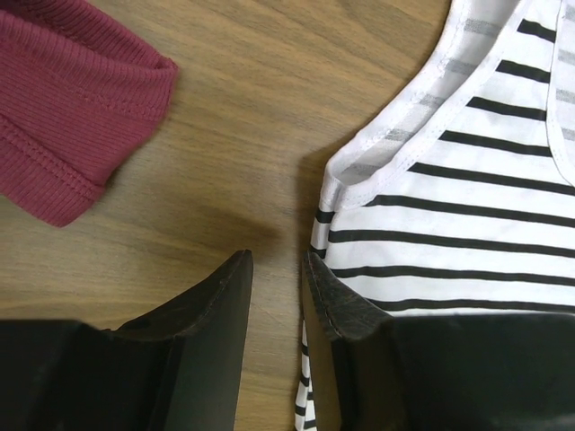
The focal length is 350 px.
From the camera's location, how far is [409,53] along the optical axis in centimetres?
15.8

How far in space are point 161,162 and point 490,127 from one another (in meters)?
0.16

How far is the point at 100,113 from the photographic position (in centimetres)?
12.1

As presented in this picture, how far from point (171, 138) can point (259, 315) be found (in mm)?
92

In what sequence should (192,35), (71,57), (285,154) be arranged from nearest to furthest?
(71,57), (192,35), (285,154)

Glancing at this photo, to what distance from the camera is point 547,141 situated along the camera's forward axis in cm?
18.4

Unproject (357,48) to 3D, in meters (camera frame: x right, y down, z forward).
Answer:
(0.029, -0.075, 0.152)

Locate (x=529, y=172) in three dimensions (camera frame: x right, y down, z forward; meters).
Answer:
(0.128, -0.026, 0.186)

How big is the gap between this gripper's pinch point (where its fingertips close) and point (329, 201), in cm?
3.5

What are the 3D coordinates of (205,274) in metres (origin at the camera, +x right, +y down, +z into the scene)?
(-0.039, 0.025, 0.161)

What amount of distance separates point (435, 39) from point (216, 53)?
0.10m

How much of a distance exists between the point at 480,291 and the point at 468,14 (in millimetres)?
140

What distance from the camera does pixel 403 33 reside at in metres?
0.16

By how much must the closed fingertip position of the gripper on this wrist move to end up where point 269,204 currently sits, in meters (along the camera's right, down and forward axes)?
(-0.003, -0.024, 0.011)

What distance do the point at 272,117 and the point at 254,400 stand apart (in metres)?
0.14

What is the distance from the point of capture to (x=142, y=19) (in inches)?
5.12

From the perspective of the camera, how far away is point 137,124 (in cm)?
12.6

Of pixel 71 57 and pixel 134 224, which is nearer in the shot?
pixel 71 57

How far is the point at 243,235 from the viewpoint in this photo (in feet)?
0.53

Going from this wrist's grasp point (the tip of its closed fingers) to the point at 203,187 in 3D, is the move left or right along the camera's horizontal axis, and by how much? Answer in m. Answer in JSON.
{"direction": "left", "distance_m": 0.031}

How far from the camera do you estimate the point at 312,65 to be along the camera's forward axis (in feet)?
0.49

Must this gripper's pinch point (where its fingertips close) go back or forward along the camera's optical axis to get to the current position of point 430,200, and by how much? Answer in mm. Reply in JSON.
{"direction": "forward", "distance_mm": 26}

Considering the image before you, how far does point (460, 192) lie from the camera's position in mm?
179

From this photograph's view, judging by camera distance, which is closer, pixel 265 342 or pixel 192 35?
pixel 192 35

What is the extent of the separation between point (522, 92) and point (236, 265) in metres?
0.16

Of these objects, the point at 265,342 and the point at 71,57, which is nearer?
the point at 71,57

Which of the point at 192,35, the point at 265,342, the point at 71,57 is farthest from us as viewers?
the point at 265,342
